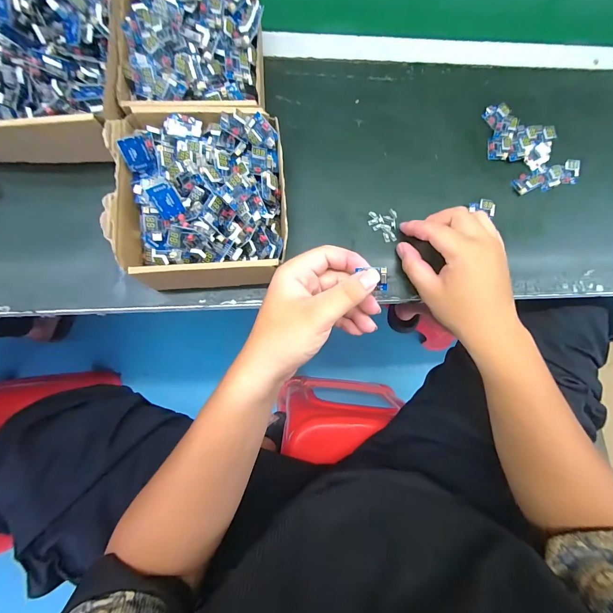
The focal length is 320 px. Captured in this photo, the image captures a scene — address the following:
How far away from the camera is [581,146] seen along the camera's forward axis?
1.277 feet

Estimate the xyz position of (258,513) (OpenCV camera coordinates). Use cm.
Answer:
(-6.8, 30.2, 46.7)

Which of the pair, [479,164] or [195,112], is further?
[479,164]

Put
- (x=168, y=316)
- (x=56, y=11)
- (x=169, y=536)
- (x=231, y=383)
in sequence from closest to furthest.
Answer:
(x=231, y=383)
(x=169, y=536)
(x=56, y=11)
(x=168, y=316)

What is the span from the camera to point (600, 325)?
0.410m

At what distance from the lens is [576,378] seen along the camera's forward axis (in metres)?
0.383

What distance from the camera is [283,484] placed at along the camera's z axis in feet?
1.605

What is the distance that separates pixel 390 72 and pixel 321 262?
294 millimetres

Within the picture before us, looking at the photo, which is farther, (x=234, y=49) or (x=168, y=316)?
(x=168, y=316)

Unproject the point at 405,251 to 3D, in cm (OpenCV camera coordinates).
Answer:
(10.6, -5.8, 33.1)

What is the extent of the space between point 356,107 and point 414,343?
728mm

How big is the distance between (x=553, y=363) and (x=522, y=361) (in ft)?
0.516

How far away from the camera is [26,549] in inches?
14.68

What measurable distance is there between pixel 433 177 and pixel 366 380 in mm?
802

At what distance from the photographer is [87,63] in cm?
35.5

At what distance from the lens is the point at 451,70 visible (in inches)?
15.71

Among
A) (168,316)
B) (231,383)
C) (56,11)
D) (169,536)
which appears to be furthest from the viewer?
(168,316)

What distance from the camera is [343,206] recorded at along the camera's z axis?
365 mm

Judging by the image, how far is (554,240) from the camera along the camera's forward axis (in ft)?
1.194

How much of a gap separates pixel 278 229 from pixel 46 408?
38.1cm

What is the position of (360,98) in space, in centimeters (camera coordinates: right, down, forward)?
(6.8, -25.3, 38.9)

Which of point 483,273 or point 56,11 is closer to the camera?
point 483,273

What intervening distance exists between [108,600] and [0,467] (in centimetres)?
22.7
